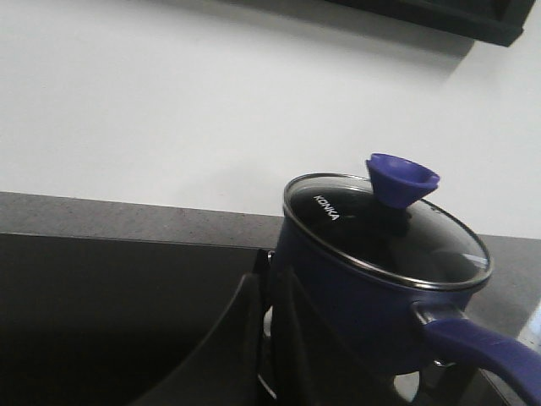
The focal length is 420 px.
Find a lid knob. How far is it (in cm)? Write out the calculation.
Location: (401, 181)
Edge pixels: (368, 173), (428, 193)
Size in pixels = √((428 − 368)² + (193 − 173)²) = 63 px
Actual size ≈ 4.4 cm
Depth = focal length × actual size / size in pixels = 420 × 4.4 / 63 = 29.3 cm
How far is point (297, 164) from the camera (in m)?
0.604
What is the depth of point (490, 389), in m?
0.395
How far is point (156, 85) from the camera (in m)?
0.510
